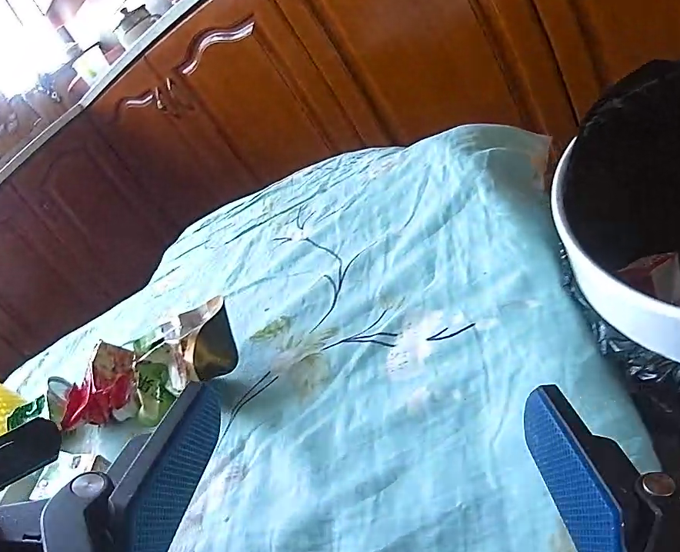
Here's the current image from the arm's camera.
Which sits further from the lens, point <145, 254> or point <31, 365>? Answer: point <145, 254>
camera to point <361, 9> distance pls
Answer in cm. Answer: about 77.5 centimeters
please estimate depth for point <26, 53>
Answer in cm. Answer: about 161.6 centimeters
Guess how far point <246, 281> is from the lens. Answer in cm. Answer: about 39.8 centimeters
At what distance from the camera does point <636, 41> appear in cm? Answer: about 59.3 centimeters
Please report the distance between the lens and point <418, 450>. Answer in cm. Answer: about 19.0 centimeters
